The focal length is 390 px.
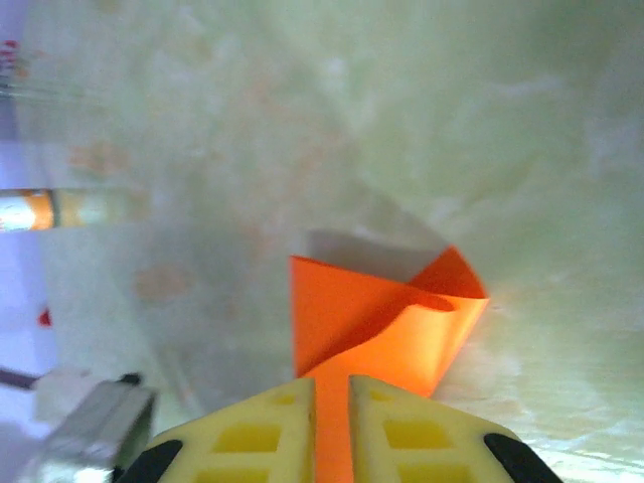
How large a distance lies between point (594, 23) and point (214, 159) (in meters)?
0.176

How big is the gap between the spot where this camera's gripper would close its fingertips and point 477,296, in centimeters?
5.6

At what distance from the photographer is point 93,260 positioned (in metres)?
0.407

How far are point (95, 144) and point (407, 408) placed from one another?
384 millimetres

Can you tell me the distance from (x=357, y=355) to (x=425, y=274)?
1.69 inches

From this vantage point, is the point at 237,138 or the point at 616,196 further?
the point at 237,138

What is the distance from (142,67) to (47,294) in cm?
49.1

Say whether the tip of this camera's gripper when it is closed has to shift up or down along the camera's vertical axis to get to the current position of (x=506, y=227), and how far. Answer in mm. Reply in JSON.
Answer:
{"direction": "up", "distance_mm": 41}

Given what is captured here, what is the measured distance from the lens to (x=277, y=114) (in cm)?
17.5

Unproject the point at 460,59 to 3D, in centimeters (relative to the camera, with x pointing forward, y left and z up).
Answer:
(11.5, -4.0, 5.4)

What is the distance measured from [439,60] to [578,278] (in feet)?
0.244

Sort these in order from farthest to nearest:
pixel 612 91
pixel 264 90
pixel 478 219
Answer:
1. pixel 264 90
2. pixel 478 219
3. pixel 612 91

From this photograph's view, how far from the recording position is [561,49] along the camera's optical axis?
3.82 inches

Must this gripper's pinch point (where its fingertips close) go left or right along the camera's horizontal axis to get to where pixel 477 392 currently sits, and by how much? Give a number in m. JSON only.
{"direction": "right", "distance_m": 0.047}

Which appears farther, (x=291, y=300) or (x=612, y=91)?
(x=291, y=300)

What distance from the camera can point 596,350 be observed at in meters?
0.099

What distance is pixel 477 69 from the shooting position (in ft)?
0.367

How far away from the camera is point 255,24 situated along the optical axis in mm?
178

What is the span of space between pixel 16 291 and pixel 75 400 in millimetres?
655

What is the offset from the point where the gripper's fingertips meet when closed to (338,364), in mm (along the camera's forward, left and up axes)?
(66, -4, -13)

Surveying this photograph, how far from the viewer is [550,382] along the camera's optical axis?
0.108 m

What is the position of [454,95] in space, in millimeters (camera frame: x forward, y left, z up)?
(118, -39, 44)

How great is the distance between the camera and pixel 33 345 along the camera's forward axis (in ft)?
2.158

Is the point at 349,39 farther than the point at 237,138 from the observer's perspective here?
No

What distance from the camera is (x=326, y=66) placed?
0.498 ft

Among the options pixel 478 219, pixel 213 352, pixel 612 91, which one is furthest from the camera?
pixel 213 352

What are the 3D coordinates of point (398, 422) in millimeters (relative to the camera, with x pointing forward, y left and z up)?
(70, -13, -32)
